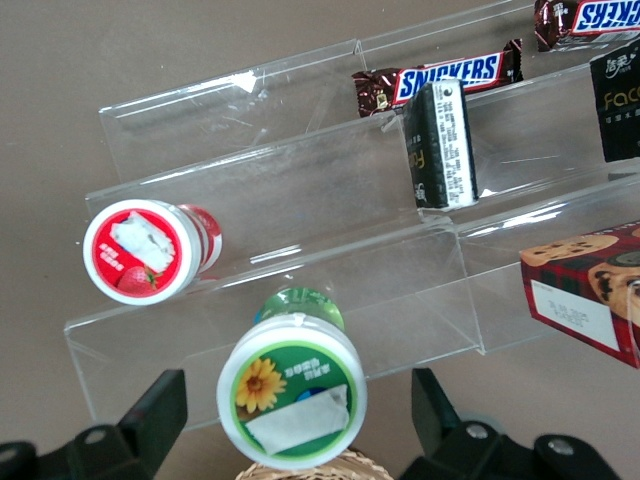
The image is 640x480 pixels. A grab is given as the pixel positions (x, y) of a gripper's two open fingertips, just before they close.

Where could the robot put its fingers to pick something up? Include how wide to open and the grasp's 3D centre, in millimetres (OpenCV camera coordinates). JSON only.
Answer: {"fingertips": [[271, 134], [286, 160]], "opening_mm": 27, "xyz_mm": [-41, -84, 350]}

